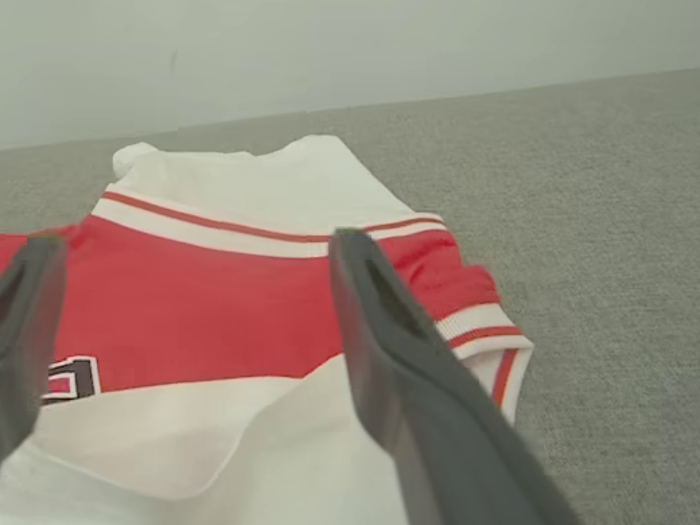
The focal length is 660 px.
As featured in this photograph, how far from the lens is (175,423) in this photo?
20.0 cm

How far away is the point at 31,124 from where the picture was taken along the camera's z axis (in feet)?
1.96

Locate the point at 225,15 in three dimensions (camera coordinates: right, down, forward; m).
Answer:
(-0.107, -0.217, 0.558)

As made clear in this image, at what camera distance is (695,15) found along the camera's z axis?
585 mm

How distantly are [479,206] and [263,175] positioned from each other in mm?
106

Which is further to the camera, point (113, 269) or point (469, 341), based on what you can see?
point (113, 269)

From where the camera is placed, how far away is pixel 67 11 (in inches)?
21.49

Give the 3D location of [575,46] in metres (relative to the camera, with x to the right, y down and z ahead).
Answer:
(0.189, -0.184, 0.593)

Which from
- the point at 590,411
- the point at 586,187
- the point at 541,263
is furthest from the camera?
the point at 586,187

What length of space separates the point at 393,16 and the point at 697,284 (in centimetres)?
38.2

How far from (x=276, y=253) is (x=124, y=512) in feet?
0.43

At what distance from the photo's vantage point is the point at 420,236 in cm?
27.7

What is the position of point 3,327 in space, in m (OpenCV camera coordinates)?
(-0.046, 0.009, 0.081)

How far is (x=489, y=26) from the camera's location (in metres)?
0.58

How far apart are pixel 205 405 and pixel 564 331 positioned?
0.423 feet

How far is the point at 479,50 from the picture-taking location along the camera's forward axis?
590mm

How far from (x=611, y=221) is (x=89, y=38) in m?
0.47

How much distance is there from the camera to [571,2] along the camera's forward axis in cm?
57.3

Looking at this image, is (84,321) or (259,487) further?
(84,321)

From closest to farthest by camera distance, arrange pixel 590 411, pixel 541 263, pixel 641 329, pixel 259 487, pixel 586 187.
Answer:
pixel 259 487, pixel 590 411, pixel 641 329, pixel 541 263, pixel 586 187

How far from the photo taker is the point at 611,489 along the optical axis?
0.661 ft

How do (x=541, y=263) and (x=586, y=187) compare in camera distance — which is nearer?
(x=541, y=263)

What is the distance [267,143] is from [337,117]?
6.1 cm
